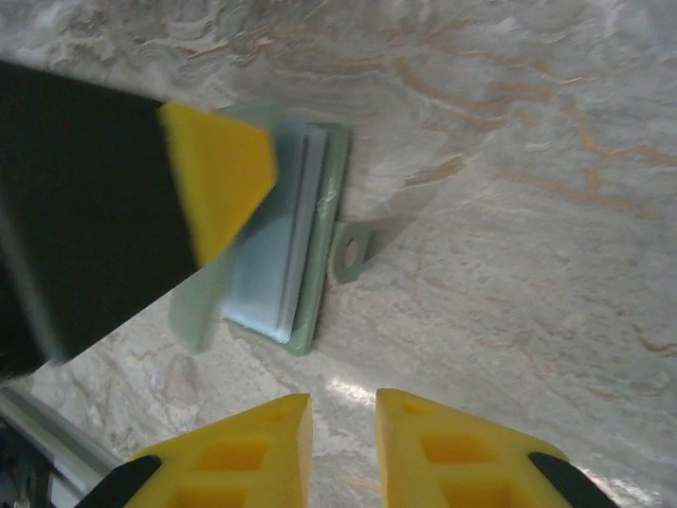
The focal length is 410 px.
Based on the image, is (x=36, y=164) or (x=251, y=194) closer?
(x=36, y=164)

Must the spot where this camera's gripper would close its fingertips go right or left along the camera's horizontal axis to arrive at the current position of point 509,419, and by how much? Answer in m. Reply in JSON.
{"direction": "right", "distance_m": 0.058}

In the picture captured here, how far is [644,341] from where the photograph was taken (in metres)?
0.122

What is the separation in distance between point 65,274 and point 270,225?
4.19 inches

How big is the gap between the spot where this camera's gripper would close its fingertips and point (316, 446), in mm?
107

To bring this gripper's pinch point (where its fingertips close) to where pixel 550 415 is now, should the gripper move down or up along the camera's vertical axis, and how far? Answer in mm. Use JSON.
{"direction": "down", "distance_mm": 18}

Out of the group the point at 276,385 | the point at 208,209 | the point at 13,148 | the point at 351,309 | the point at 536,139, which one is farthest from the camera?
the point at 276,385

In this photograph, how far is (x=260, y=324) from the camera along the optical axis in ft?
0.608

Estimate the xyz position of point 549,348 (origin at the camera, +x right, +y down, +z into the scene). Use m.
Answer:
(0.069, 0.031, 0.136)

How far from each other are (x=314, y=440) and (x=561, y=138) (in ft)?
0.516

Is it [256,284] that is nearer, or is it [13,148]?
[13,148]

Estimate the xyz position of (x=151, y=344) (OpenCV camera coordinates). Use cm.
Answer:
(-11.6, 5.6, 25.4)

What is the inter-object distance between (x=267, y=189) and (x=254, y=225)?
75mm

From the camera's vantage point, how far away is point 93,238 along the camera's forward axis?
0.079 metres

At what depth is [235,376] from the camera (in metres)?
0.214

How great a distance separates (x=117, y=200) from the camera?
0.260 ft

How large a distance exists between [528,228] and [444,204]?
0.031 m

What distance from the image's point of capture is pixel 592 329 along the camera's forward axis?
0.424ft

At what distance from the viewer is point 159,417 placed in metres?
0.249

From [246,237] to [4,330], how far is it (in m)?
0.110

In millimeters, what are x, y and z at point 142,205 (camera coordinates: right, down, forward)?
(-39, -10, 82)

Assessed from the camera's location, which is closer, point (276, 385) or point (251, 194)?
point (251, 194)

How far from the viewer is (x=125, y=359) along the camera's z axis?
269mm

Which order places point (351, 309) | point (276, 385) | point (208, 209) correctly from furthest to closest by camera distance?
1. point (276, 385)
2. point (351, 309)
3. point (208, 209)

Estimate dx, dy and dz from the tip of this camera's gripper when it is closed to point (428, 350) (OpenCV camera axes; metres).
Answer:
(0.033, 0.002, 0.065)

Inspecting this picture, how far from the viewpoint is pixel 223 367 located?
21.9cm

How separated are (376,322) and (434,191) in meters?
0.058
